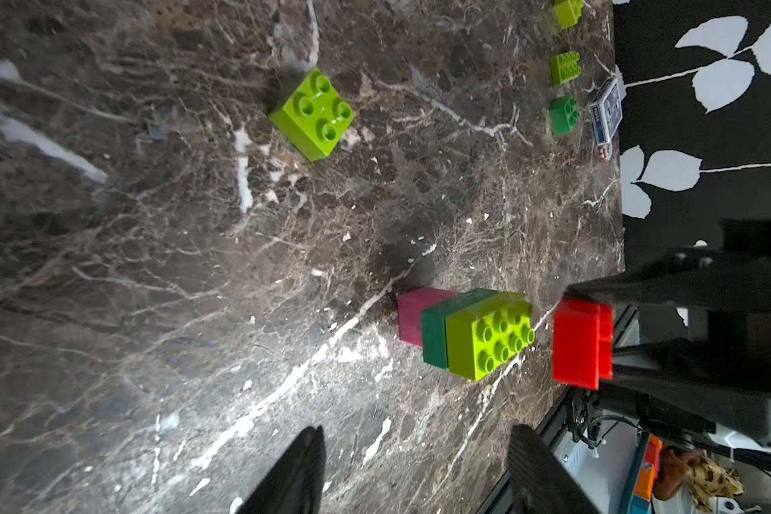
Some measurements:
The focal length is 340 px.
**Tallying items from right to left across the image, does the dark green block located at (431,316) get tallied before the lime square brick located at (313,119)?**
Yes.

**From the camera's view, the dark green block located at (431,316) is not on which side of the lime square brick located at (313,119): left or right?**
Left.

